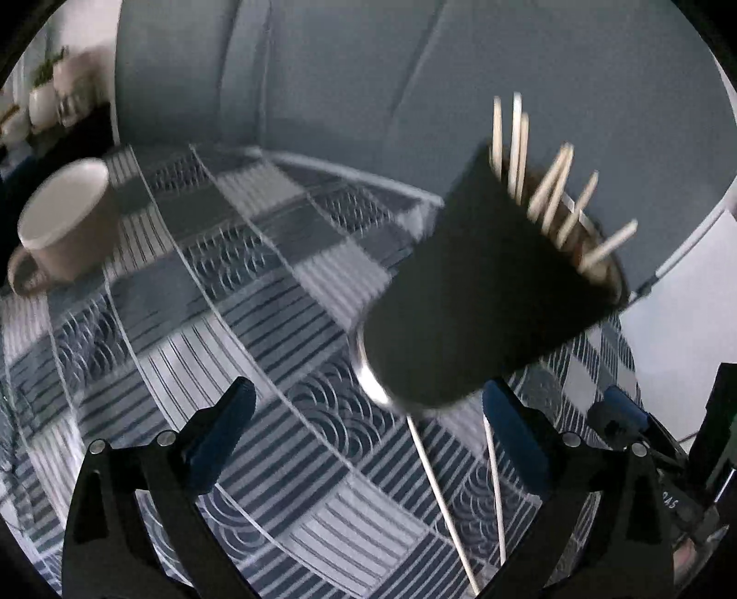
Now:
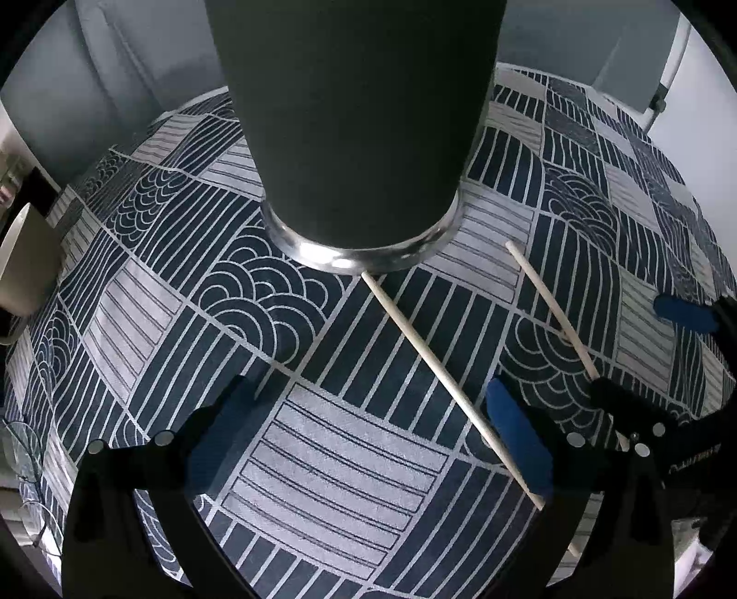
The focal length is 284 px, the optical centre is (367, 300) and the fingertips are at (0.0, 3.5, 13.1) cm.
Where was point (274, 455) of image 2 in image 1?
[330, 515]
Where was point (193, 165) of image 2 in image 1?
[288, 250]
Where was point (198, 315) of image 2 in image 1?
[288, 408]
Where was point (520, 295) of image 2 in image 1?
[485, 451]
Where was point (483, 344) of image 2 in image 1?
[458, 474]
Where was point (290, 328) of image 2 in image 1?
[358, 440]
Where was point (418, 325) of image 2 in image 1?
[429, 456]
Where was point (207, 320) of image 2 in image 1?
[295, 415]
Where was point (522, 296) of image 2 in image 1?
[485, 452]
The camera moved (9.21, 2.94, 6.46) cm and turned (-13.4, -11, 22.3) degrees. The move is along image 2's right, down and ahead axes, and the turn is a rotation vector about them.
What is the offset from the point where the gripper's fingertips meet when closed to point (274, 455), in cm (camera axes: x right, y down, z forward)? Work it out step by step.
Match in image 1: (330, 515)
Lens distortion: too large to triangulate
Estimated depth ~ 10.2 cm
Right of the camera ~ -3.9 cm
Down from the camera ~ 6.5 cm
From the fingertips = (right, down, depth) - fingertips = (-3.9, 6.5, 10.2) - (0.0, 3.5, 13.1) = (-3.9, 3.0, -2.9) cm
Between the fingers? no
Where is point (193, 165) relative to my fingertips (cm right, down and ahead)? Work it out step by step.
Match in image 1: (288, 250)
Lens distortion: too large to triangulate
Estimated depth ~ 17.8 cm
Right of the camera ~ -14.0 cm
Down from the camera ~ -10.8 cm
From the fingertips = (right, down, depth) - fingertips = (-14.0, -10.8, 17.8) - (0.0, 3.5, 13.1) = (-14.0, -14.3, 4.7) cm
Between the fingers? no
